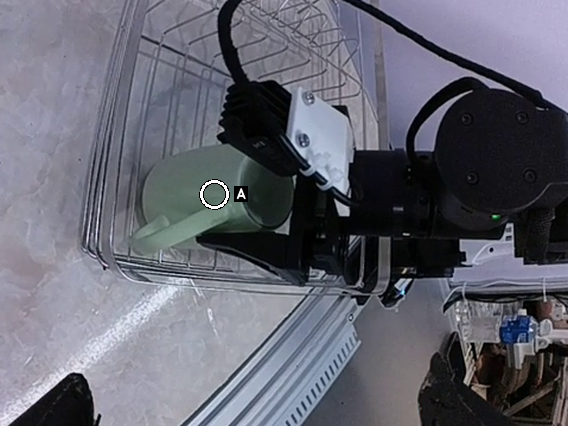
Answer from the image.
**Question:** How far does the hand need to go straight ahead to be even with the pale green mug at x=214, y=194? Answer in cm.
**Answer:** 19.1

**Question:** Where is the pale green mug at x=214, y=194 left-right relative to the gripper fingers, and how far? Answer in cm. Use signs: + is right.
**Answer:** -2.5

